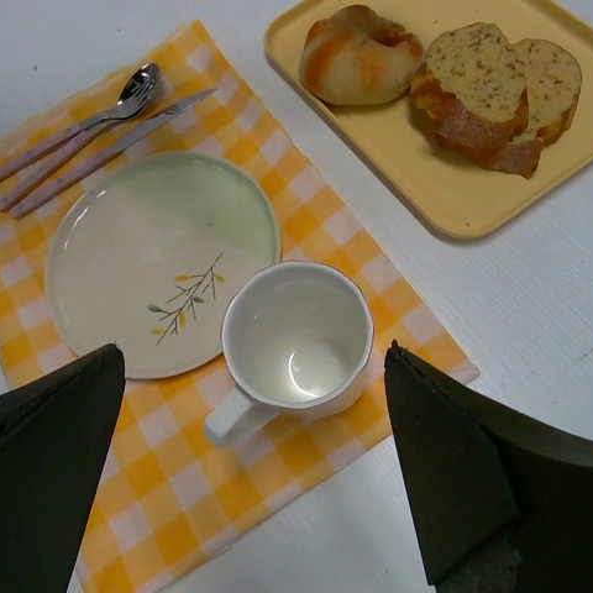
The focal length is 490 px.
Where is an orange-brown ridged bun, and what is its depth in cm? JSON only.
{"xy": [361, 56], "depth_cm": 40.3}
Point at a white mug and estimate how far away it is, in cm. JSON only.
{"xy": [297, 324], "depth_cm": 32.6}
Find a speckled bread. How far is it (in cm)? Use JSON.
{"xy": [470, 83], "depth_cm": 36.9}
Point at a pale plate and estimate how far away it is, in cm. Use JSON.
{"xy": [155, 250], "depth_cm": 42.1}
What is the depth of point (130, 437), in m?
0.366
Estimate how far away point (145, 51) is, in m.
0.521
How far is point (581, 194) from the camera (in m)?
0.374
